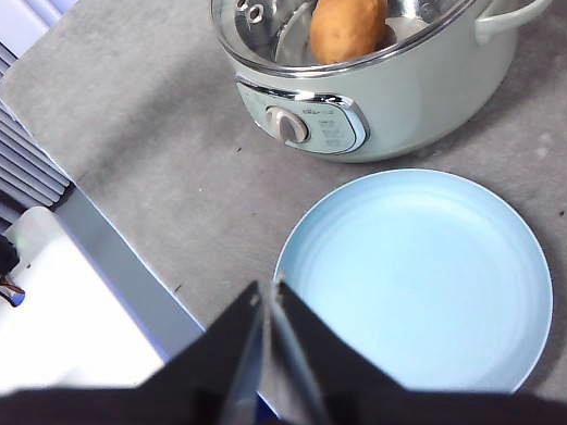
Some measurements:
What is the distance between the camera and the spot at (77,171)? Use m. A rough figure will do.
0.60 metres.

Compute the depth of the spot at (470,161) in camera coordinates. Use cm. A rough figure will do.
42 centimetres.

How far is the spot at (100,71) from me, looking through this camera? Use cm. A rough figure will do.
68 centimetres.

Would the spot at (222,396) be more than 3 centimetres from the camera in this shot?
Yes.

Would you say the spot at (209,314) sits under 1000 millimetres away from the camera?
Yes.

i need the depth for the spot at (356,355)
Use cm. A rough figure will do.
9 centimetres.

